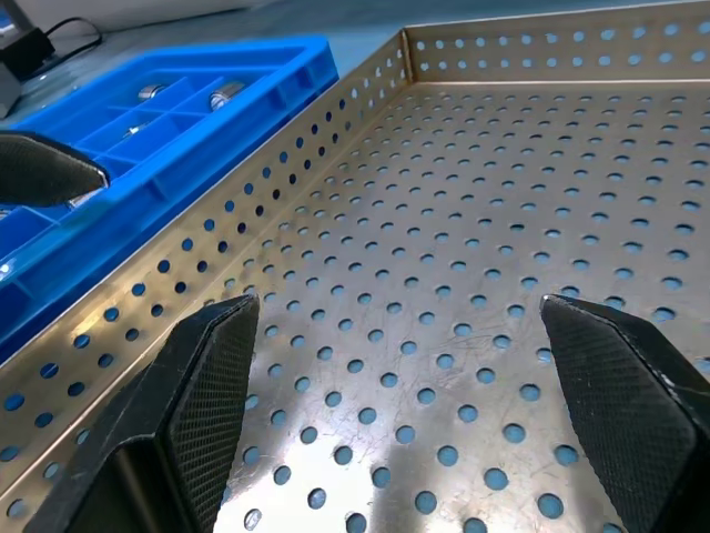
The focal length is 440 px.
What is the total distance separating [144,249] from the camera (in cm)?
19.0

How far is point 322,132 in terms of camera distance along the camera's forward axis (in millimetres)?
266

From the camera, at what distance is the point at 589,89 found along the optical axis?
25.0 cm

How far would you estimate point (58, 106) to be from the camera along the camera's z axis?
35.9 centimetres

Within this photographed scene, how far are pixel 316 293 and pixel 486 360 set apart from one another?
8.0 centimetres

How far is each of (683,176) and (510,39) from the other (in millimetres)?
151

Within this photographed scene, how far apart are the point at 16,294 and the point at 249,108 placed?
142 millimetres

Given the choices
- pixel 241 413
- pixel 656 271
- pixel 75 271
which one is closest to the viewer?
pixel 241 413

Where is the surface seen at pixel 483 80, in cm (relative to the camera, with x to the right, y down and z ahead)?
(9.2, -13.0, 29.6)

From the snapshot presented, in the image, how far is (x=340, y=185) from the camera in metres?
0.254

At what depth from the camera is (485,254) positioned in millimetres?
182

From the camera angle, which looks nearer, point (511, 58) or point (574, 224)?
point (574, 224)

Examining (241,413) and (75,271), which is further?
(75,271)

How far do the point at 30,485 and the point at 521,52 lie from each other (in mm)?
342

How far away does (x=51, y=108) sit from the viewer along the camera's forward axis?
35.6 cm

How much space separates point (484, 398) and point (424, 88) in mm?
250

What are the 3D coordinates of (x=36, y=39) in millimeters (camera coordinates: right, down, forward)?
(-618, -453, 839)

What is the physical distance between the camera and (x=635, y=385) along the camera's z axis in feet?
0.224

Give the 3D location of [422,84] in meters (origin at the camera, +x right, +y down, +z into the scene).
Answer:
(0.055, -0.138, 0.324)

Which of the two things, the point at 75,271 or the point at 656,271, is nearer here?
the point at 656,271

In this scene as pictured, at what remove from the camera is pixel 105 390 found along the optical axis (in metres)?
0.188

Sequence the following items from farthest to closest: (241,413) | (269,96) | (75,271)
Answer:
1. (269,96)
2. (75,271)
3. (241,413)

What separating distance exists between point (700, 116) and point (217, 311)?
24.1cm
